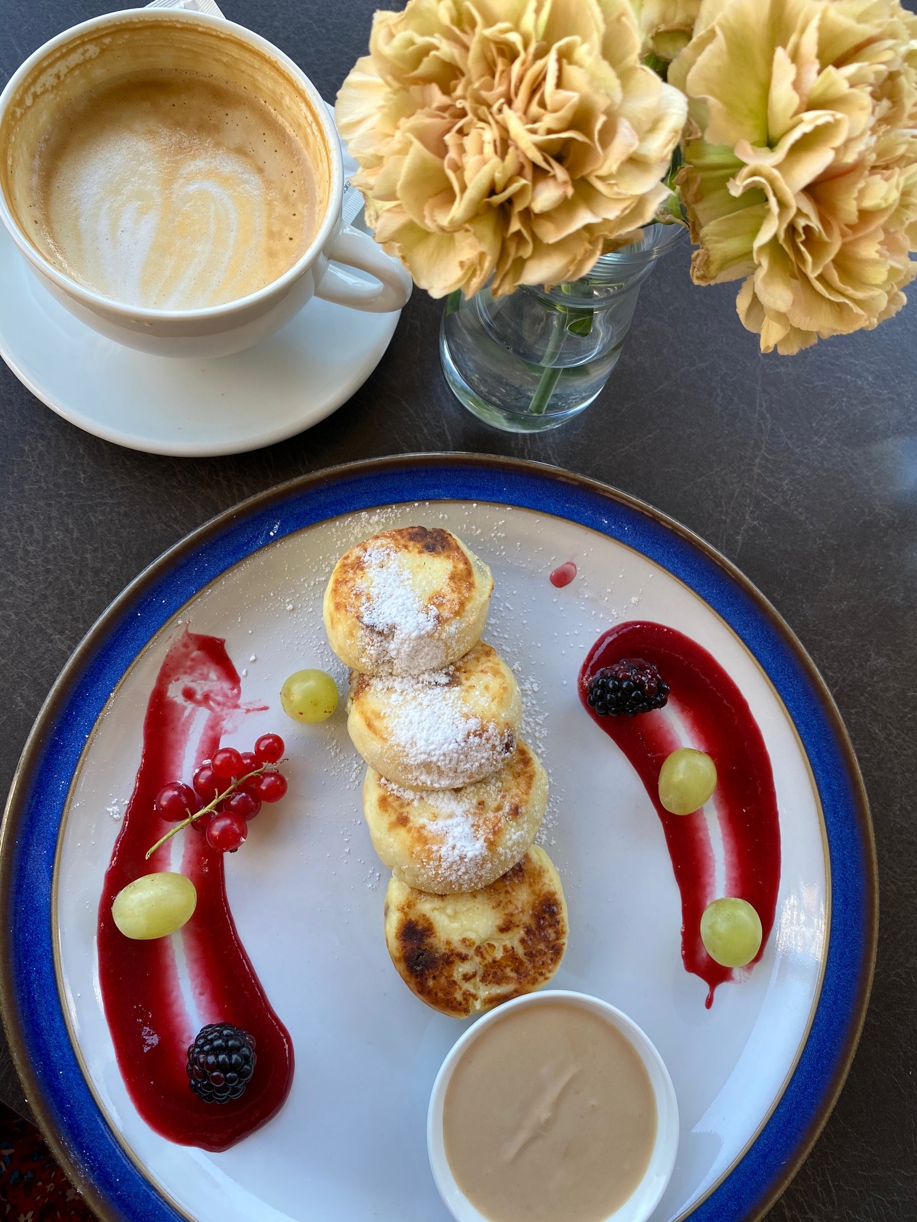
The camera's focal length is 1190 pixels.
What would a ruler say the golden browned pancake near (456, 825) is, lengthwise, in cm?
5.3 cm

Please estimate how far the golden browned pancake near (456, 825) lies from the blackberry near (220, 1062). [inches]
3.8 in

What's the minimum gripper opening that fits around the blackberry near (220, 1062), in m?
0.024 m

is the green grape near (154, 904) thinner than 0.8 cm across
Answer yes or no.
No

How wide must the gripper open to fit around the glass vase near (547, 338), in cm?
5.0 cm

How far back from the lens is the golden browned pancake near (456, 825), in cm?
35.8 cm

